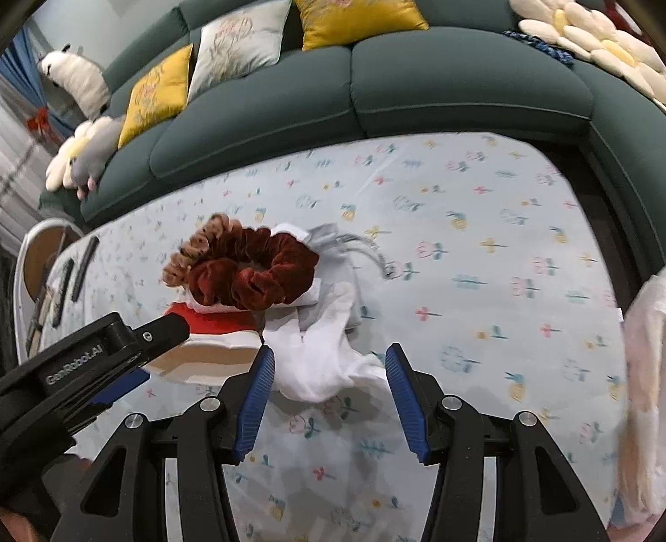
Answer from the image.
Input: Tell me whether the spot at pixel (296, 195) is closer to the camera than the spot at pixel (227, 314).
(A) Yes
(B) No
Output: B
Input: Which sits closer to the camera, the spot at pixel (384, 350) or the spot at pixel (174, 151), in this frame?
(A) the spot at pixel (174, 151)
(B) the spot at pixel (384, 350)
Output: B
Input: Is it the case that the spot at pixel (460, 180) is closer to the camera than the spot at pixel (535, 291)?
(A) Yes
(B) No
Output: B
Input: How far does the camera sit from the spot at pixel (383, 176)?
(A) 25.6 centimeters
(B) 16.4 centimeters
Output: A
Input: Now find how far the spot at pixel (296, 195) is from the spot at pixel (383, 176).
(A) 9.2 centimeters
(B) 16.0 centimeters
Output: A
